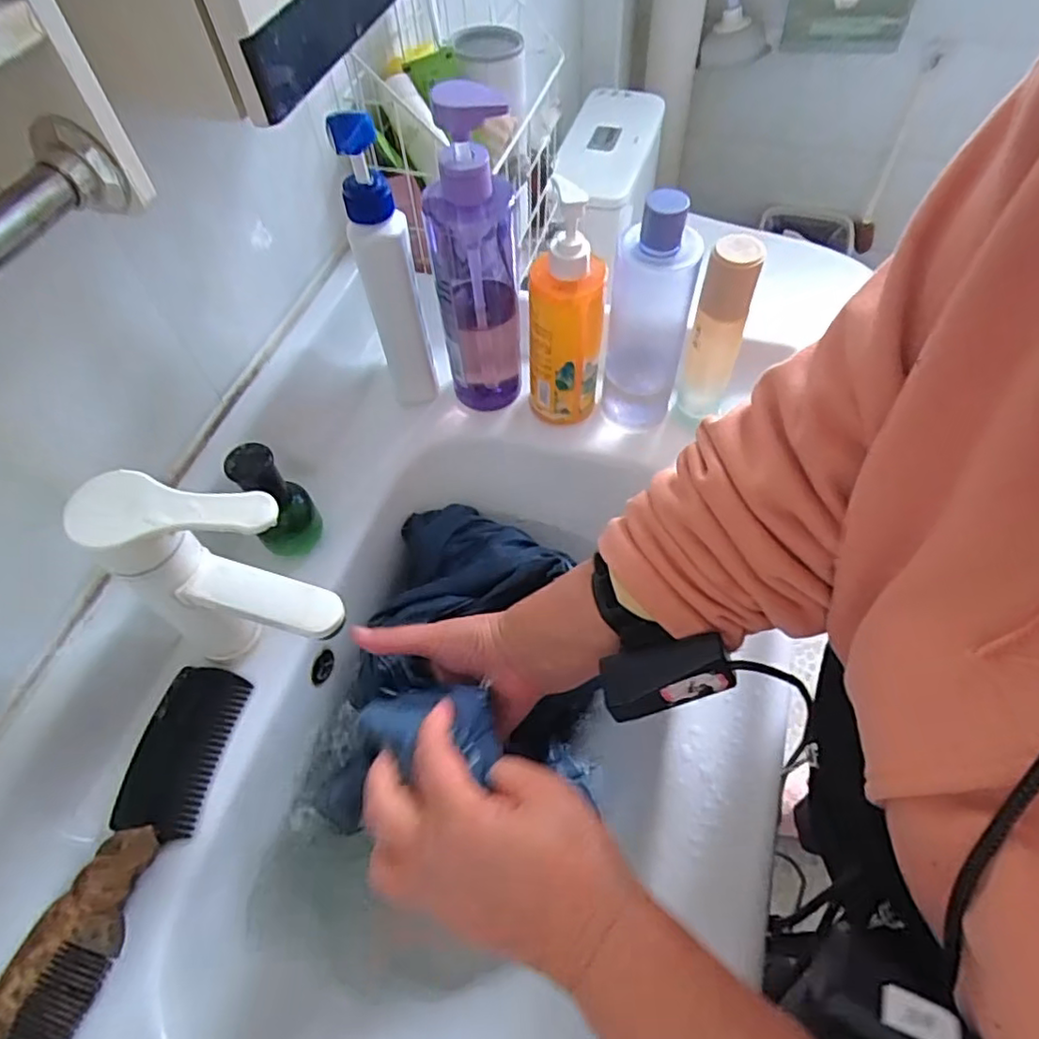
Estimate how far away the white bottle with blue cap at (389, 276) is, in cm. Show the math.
Endpoints: (354, 110), (413, 407)
True size ~ 25.1 cm
Size in the image = sqrt((413 - 354)**2 + (407 - 110)**2) = 303 px
Focal length ~ 630 px
Distance = focal length * true size / size in the image = 630 * 25.1 / 303 = 52.2 cm
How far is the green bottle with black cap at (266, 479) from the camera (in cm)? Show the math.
Endpoints: (245, 443), (304, 554)
True size ~ 9.8 cm
Size in the image = sqrt((304 - 245)**2 + (554 - 443)**2) = 126 px
Distance = focal length * true size / size in the image = 630 * 9.8 / 126 = 49.0 cm
